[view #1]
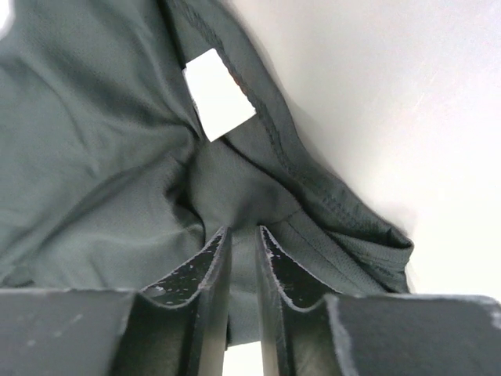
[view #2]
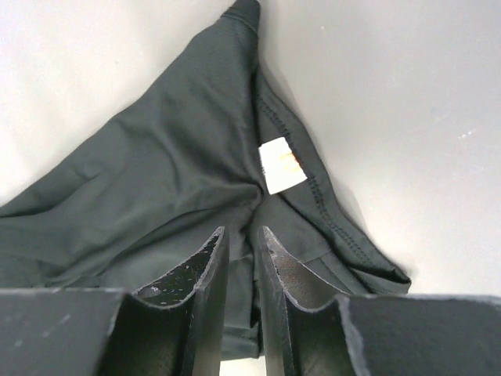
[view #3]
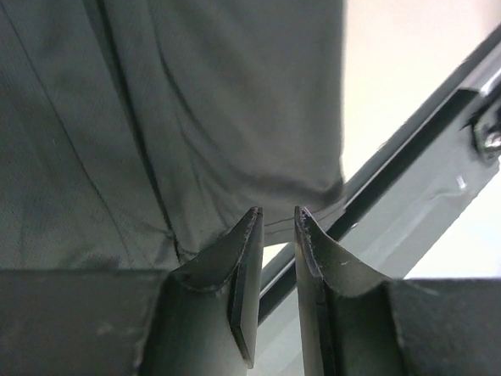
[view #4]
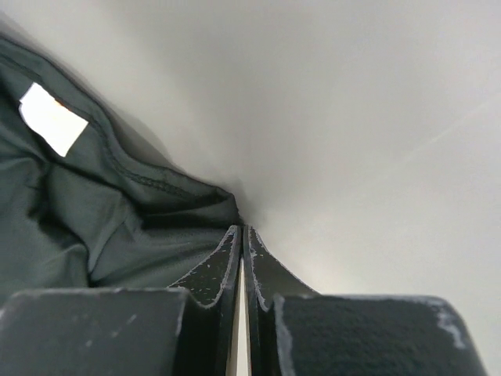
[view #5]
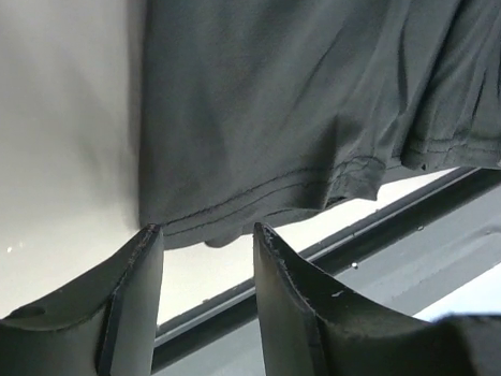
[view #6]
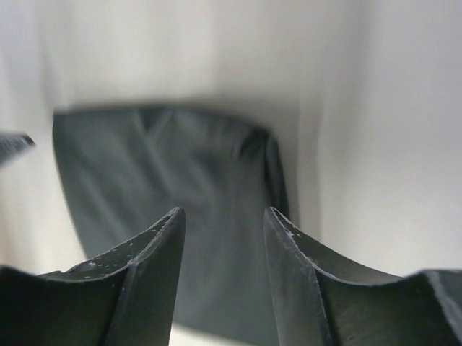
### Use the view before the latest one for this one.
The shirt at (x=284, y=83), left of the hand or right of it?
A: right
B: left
A

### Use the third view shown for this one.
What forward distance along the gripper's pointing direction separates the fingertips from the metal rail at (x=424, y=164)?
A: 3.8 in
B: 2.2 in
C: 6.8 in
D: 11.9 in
A

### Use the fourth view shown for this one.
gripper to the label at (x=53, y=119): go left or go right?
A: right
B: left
B

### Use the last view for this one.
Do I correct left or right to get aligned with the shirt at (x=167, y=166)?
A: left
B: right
A

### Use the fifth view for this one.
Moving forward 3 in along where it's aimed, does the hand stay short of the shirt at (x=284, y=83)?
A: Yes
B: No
B

